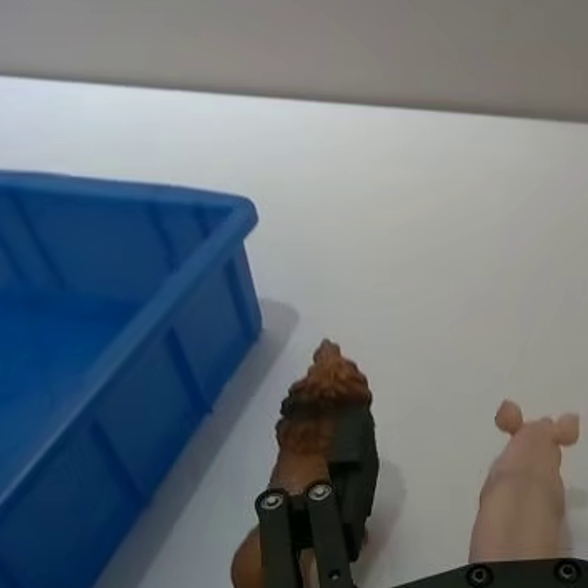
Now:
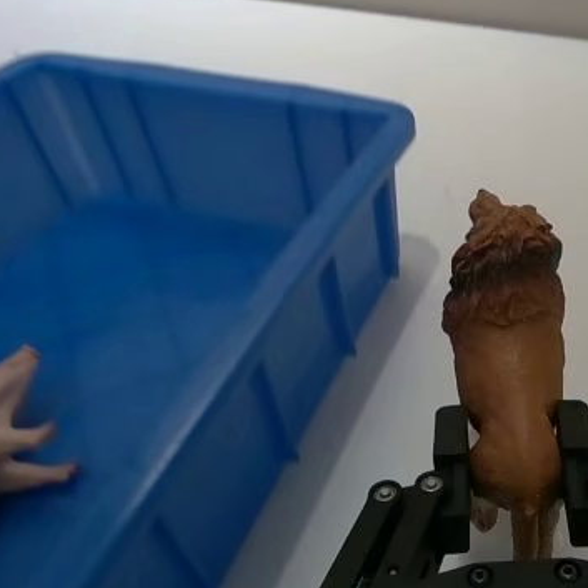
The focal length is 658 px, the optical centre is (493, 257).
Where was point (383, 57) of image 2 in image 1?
[272, 139]
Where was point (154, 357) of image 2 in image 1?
[33, 427]
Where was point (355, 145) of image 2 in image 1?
[209, 231]
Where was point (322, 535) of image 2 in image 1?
[167, 568]
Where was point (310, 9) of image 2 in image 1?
[210, 96]
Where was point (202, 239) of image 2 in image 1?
[87, 318]
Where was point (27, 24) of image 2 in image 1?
out of view
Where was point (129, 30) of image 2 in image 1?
[38, 126]
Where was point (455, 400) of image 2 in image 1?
hidden
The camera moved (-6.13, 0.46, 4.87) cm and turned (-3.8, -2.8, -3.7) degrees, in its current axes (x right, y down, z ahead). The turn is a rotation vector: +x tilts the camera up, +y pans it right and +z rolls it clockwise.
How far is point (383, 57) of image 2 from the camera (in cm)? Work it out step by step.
Same point in image 1: (272, 139)
Lens distortion: small
With the camera's turn undone = (272, 139) rotated by (3.8, 2.8, 3.7) degrees = (314, 82)
Disparity in x = 314 − 383 = -69 px
Pixels from centre = 314 − 493 = -179 px
Depth = (focal length × move right − pixels from centre × move ahead) ÷ disparity = (658 × (-6.13) − (-179) × 4.87) ÷ (-69) = (-4033.54 − (-871.73)) ÷ (-69) = -3161.81 ÷ (-69) = 45.8 cm
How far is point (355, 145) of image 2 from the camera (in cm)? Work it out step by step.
Same point in image 1: (209, 231)
Lens distortion: small
With the camera's turn undone = (209, 231) rotated by (3.8, 2.8, 3.7) degrees = (249, 171)
Disparity in x = 249 − 355 = -106 px
Pixels from centre = 249 − 493 = -244 px
Depth = (focal length × move right − pixels from centre × move ahead) ÷ disparity = (658 × (-6.13) − (-244) × 4.87) ÷ (-106) = (-4033.54 − (-1188.28)) ÷ (-106) = -2845.26 ÷ (-106) = 26.8 cm
